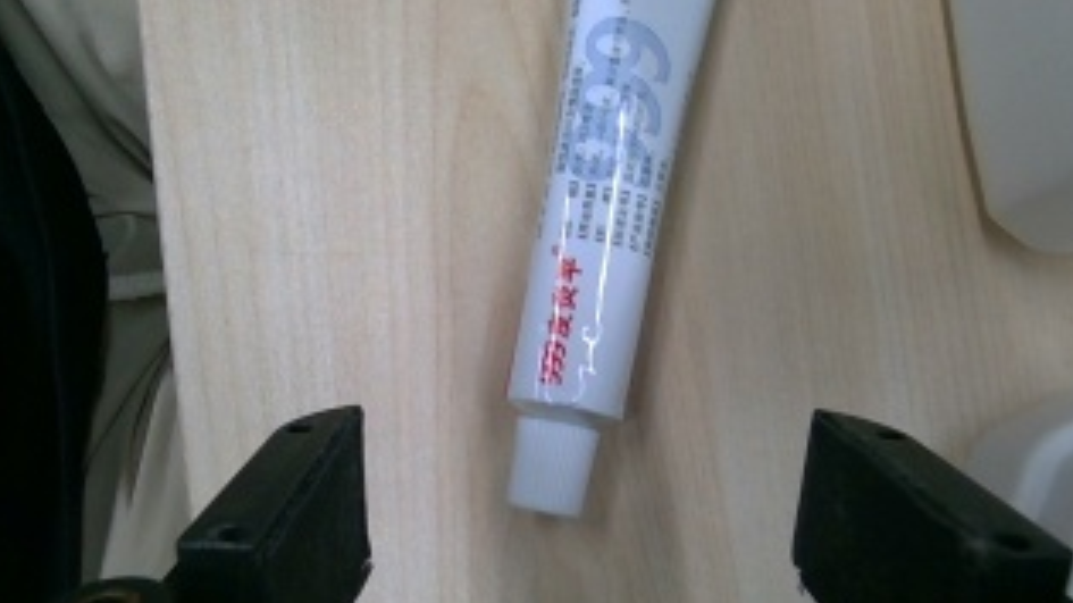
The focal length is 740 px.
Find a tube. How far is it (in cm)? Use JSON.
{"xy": [638, 32], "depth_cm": 13.3}
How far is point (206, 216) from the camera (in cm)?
15.1
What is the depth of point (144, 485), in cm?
23.1
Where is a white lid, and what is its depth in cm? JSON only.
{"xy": [553, 444], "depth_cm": 12.9}
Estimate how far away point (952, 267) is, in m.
0.14
